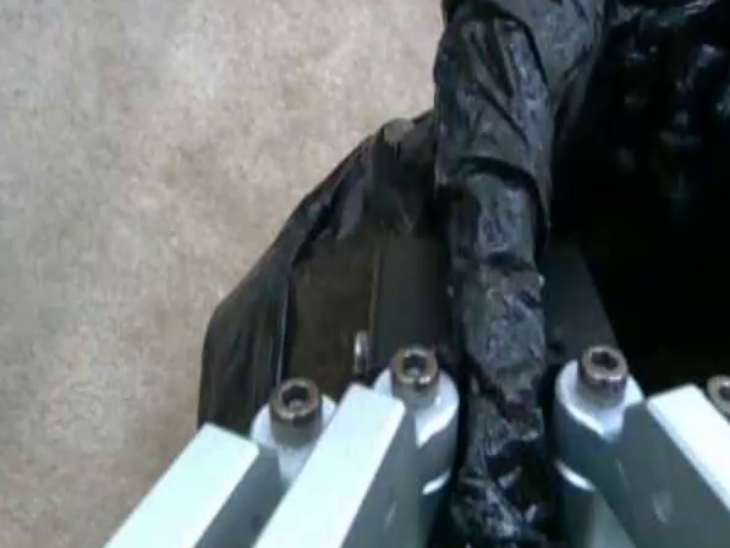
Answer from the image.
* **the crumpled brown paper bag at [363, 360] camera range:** not in this picture
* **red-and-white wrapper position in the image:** not in this picture
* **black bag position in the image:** [685, 94]
